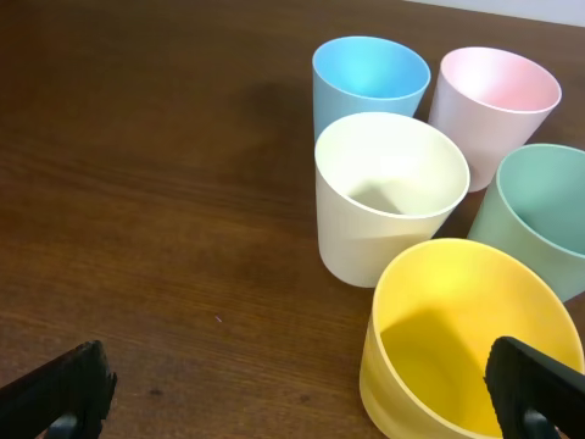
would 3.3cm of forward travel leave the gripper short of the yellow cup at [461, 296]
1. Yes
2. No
1.

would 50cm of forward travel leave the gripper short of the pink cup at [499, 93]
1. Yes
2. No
2.

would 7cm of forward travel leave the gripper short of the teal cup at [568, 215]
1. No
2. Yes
2.

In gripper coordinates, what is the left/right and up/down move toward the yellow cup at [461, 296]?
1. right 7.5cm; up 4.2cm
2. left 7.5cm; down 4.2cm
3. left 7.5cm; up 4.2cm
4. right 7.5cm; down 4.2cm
4.

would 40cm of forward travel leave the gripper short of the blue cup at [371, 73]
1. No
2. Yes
1.

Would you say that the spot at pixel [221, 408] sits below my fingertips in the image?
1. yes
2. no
1.

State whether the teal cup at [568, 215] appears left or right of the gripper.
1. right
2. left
1.

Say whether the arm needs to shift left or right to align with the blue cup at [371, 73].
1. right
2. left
1.

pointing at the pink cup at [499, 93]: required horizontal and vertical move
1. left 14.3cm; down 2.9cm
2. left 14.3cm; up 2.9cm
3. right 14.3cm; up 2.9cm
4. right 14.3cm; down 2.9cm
3.

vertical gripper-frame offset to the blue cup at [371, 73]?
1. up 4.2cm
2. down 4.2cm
1.

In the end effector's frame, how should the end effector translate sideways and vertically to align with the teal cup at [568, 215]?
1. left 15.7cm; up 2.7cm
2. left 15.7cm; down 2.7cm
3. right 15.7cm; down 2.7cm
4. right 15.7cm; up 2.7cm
3.

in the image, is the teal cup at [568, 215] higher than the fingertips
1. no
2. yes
2.

